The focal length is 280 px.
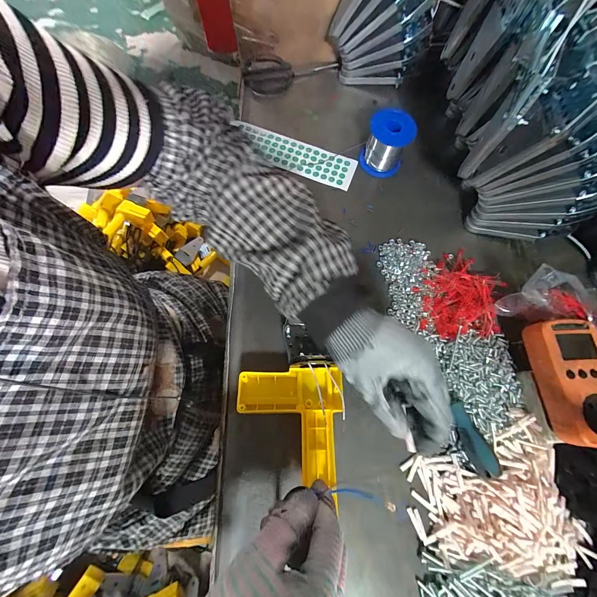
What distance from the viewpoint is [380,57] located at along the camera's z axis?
0.434 metres

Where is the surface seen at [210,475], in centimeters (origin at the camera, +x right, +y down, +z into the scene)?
(-12.6, 25.2, 40.3)

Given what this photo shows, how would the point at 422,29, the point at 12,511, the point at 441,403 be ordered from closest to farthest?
the point at 12,511 < the point at 441,403 < the point at 422,29

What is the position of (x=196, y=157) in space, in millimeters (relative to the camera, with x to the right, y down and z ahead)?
(-90, -124, 249)

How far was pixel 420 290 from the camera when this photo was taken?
0.375 metres

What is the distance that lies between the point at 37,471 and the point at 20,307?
99 millimetres

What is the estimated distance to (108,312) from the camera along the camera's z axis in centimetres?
19.1

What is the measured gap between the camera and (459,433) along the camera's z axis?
0.319 metres

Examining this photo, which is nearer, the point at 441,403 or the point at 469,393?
the point at 441,403

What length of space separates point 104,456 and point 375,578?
0.288 metres

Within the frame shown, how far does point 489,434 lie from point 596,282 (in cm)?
28.5

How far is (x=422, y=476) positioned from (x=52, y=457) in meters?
0.336

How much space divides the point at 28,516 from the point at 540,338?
452 mm

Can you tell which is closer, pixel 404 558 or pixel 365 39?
pixel 404 558

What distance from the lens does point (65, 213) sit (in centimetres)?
19.9

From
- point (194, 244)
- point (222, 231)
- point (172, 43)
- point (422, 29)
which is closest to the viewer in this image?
point (222, 231)

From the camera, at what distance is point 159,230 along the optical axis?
1.054m

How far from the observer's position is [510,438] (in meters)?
0.323

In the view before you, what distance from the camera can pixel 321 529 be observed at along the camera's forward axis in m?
0.198

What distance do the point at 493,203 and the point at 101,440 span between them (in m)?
0.479

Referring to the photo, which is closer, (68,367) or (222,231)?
(68,367)

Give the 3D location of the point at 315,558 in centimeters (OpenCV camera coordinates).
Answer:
(1.1, 16.8, 18.2)

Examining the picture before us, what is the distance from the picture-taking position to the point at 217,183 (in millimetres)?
260
